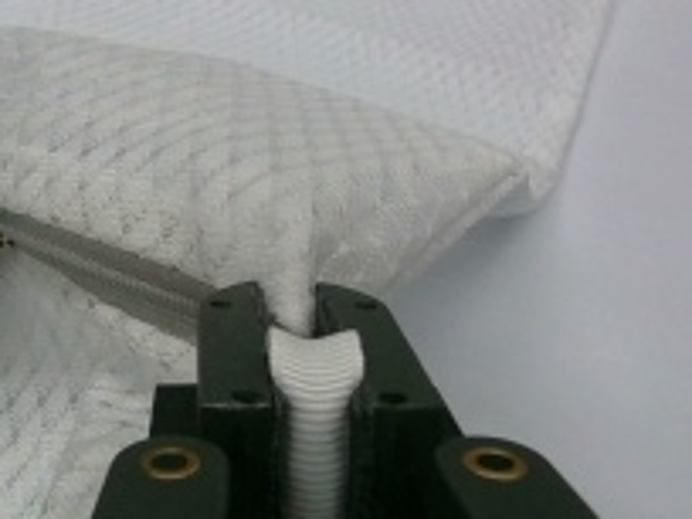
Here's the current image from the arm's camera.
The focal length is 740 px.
Prompt: depth of the spot at <72, 507>
Give it in centimeters.
Response: ~13.5 centimeters

Prompt: If I'm looking through this camera, how far away is the spot at <361, 69>, in centimeters?
Response: ~26.9 centimeters

Prompt: Compute the depth of the ridge at <184, 150> in camera coordinates. Give it in centimeters.
Response: ~14.1 centimeters

